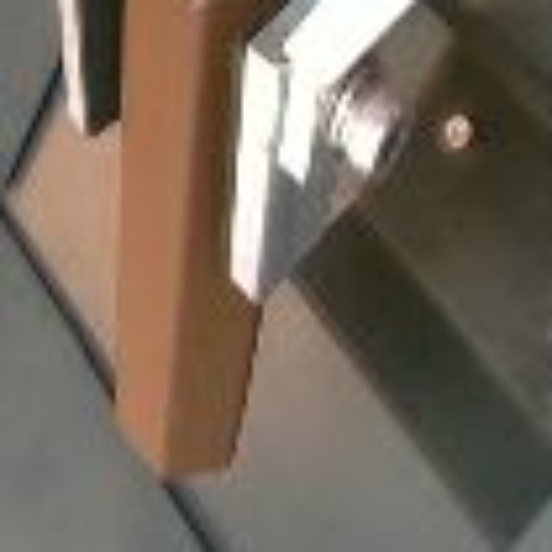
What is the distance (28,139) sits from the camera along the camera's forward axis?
0.468m

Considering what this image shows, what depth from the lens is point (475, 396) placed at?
13.26 inches

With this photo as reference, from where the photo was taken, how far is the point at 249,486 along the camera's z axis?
405mm

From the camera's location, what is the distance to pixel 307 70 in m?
0.109

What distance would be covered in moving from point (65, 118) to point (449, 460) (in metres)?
0.256

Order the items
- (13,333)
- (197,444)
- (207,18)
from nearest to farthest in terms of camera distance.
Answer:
(207,18), (197,444), (13,333)

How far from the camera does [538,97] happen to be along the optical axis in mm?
285

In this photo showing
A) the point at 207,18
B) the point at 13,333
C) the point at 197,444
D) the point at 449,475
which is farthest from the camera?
the point at 13,333

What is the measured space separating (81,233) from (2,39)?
0.297 feet

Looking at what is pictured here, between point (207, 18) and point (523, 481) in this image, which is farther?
point (523, 481)

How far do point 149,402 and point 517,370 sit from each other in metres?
0.205

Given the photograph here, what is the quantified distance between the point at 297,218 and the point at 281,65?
0.027m

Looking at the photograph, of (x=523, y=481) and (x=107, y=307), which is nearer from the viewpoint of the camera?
(x=523, y=481)

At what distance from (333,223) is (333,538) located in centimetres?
11.1

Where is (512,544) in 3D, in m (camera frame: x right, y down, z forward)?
(0.086, 0.074, 0.313)

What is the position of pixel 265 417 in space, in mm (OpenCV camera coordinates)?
(-6, 52, 400)

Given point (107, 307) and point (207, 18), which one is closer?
point (207, 18)

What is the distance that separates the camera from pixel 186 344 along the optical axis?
158 mm

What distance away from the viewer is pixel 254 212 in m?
0.127

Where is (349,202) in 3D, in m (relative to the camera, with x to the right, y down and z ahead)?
(0.031, -0.024, 0.375)

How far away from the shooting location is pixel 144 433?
17.9 cm

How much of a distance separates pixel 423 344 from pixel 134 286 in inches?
8.04

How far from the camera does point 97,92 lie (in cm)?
14.6
